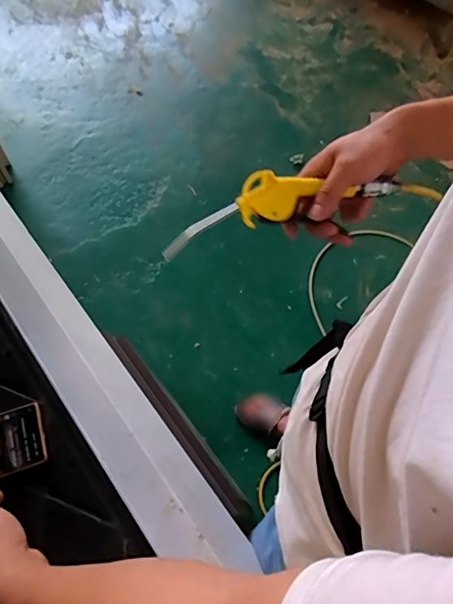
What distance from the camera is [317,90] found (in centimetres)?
219.7

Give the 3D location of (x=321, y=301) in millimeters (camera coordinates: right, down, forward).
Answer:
(335, -1, 1611)

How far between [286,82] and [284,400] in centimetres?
163.3

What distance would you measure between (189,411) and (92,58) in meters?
1.887

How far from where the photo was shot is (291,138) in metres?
2.139

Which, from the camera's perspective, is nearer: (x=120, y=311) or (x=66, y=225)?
(x=120, y=311)

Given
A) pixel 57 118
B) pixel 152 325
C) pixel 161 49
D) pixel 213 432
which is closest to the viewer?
pixel 213 432

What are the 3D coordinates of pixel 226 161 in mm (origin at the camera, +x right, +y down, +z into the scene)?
(2, -633, 2053)

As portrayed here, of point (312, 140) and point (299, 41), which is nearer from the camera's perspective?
point (312, 140)

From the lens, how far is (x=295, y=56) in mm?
2345

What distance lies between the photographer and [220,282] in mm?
1616

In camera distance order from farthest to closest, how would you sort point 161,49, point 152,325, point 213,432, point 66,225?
point 161,49, point 66,225, point 152,325, point 213,432

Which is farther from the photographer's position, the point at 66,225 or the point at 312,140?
the point at 312,140

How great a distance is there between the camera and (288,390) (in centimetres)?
146.1

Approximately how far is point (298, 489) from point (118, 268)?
1.345 metres

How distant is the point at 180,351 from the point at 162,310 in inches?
6.54

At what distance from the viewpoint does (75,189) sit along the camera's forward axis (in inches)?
73.35

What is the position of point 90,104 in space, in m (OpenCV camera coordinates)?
(-0.643, -0.935, 2.147)

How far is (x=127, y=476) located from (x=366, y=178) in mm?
445

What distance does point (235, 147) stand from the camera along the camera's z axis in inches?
81.98

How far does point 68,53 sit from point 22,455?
93.24 inches

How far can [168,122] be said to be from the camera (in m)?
2.075

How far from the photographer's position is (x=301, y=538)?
46.1cm
